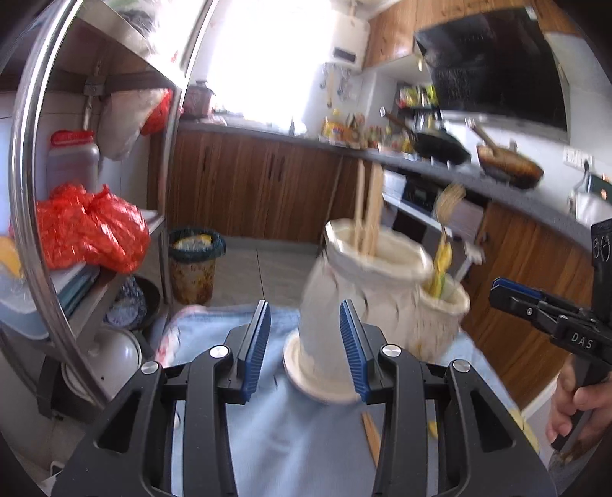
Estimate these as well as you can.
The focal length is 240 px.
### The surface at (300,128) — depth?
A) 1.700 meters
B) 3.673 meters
A

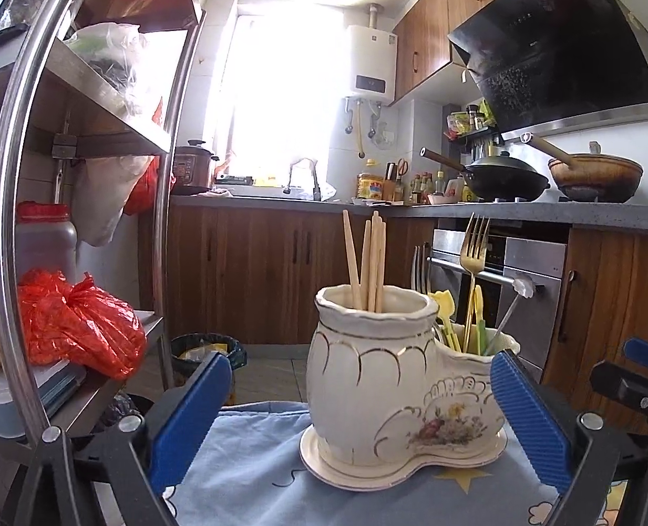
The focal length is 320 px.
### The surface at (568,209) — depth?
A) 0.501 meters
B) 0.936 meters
A

